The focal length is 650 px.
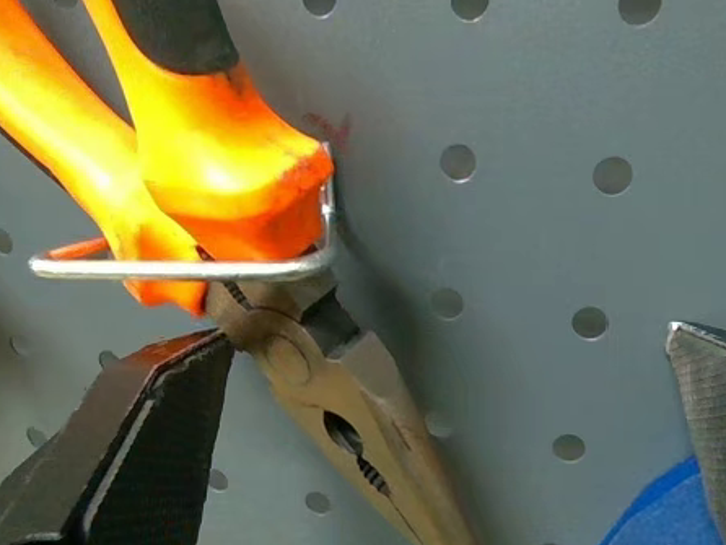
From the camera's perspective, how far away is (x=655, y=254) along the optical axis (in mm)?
100

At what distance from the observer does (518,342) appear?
0.110 metres

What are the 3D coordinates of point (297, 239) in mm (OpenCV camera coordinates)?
(-9, -4, 85)

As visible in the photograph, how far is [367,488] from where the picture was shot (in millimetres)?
106

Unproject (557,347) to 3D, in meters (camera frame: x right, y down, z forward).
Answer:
(0.033, 0.013, 0.108)

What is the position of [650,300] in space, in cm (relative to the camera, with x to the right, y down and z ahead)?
(4.7, 0.4, 10.2)

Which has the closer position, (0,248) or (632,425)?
(632,425)

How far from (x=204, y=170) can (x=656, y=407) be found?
0.271ft

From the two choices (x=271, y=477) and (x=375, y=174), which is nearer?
(x=375, y=174)

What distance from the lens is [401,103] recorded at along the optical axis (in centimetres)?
10.4

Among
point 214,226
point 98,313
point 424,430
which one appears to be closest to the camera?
point 214,226

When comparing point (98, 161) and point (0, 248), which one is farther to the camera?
point (0, 248)

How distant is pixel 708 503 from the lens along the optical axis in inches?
3.54

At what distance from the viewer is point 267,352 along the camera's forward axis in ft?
0.325

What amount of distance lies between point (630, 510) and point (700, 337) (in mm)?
40

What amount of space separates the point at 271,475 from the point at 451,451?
1.53 inches

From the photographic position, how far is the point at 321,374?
97 mm

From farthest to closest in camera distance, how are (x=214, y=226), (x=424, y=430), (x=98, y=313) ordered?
1. (x=98, y=313)
2. (x=424, y=430)
3. (x=214, y=226)

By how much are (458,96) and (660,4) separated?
31mm

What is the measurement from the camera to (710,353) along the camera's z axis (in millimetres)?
86

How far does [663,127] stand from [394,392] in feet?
0.187

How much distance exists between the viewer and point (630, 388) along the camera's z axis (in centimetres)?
10.6
